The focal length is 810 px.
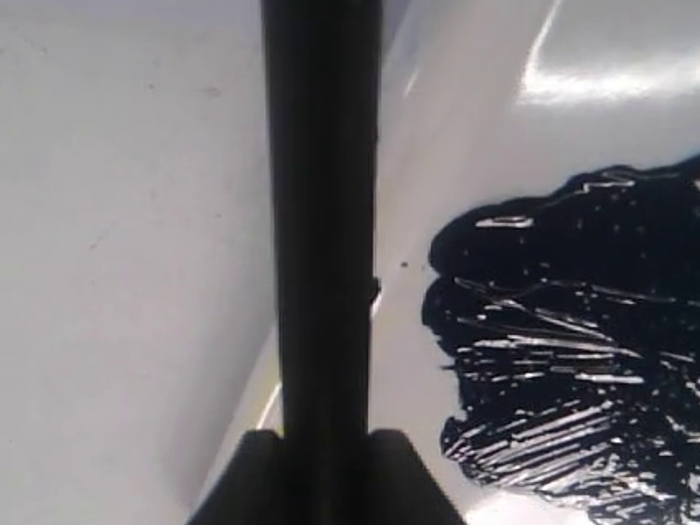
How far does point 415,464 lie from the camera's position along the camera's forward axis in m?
0.103

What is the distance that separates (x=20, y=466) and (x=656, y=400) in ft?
0.524

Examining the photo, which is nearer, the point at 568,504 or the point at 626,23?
the point at 626,23

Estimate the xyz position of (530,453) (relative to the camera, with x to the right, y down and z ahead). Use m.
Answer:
(0.040, 0.043, 0.184)

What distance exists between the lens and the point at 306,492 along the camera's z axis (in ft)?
0.344

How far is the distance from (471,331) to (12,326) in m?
0.100

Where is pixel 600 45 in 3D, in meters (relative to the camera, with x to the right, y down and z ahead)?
(0.036, -0.031, 0.120)

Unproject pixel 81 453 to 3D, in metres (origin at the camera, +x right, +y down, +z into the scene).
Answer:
(-0.069, 0.049, 0.207)

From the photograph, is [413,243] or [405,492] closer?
[405,492]

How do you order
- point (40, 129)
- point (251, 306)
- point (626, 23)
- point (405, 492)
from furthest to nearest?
1. point (251, 306)
2. point (40, 129)
3. point (626, 23)
4. point (405, 492)

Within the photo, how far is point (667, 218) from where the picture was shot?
139 millimetres

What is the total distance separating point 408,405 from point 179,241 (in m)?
0.063

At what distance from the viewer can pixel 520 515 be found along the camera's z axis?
202mm

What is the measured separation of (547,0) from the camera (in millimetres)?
117

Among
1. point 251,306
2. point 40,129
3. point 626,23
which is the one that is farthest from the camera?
point 251,306

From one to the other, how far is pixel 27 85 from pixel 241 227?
0.044 meters

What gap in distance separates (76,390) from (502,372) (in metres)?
0.099

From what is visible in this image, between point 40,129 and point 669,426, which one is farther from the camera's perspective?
point 669,426

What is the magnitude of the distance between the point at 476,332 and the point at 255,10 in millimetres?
76

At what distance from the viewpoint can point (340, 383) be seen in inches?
3.96

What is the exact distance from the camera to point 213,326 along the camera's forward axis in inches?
6.70

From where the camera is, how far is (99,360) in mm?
182

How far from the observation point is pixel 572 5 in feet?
0.385
